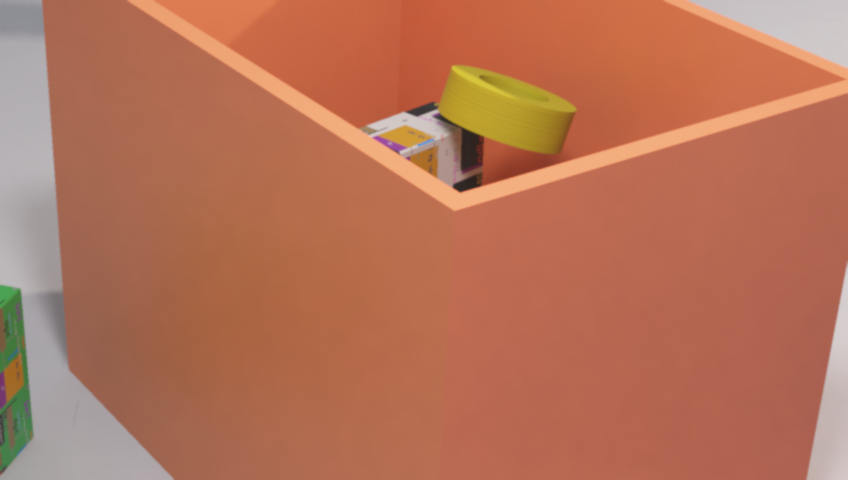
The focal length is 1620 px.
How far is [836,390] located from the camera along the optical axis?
0.822 m

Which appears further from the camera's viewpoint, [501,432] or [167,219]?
[167,219]

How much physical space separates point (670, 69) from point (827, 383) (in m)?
0.230

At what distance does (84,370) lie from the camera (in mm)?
791

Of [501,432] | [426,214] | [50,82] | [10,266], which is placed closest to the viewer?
[426,214]

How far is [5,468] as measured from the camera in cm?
73.2

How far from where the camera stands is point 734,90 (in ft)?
2.144

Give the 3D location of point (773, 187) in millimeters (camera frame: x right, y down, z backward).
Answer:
(127, -19, -589)

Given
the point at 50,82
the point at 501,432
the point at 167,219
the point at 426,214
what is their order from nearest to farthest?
the point at 426,214
the point at 501,432
the point at 167,219
the point at 50,82

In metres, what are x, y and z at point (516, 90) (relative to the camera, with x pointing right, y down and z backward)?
(0.041, -0.066, -0.711)

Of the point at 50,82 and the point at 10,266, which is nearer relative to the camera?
the point at 50,82

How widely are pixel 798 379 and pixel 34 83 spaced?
655mm

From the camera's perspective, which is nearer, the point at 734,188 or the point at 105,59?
the point at 734,188

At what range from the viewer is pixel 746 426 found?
64.4cm

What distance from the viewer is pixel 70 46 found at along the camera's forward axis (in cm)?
70.5

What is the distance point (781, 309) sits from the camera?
2.049 feet

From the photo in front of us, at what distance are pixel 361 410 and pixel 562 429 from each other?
0.234ft

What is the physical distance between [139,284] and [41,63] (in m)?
0.495

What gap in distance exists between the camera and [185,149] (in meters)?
0.637

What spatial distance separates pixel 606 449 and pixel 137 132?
23.5 cm

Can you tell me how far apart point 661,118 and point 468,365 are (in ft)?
0.682

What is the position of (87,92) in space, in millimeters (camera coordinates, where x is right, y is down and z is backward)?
(-146, -64, -702)

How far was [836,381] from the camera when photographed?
0.829 m
